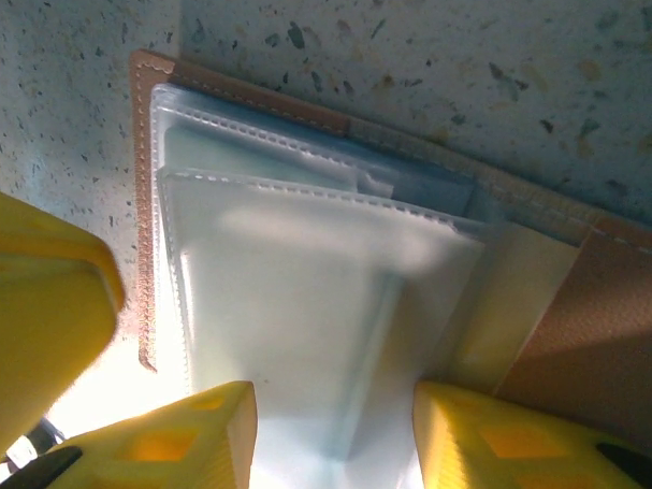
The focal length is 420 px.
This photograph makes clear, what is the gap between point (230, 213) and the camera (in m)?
0.087

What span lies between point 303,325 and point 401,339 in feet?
0.071

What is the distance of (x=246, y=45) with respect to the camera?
88mm

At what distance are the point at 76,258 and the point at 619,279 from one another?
89 mm

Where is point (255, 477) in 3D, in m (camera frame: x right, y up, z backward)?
(-0.020, -0.067, -0.119)

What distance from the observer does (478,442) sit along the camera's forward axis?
0.210ft

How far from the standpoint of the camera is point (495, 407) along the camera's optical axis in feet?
0.244

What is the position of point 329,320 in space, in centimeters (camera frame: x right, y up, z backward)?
(0.1, -1.6, -8.7)

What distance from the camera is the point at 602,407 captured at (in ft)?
0.230

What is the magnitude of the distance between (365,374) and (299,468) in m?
0.041

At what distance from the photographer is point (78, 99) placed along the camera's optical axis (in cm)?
12.8

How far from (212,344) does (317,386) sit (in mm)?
31

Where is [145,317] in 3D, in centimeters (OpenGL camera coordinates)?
(-6.6, -2.7, -15.3)

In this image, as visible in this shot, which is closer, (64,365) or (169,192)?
(64,365)

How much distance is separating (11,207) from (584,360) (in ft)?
0.358

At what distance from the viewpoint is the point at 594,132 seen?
60 mm

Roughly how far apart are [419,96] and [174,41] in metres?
0.062

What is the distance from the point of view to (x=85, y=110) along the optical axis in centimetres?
12.8

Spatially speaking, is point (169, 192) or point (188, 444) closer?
point (188, 444)

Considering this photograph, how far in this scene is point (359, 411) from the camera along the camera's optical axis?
0.094 m

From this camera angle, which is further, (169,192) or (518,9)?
(169,192)
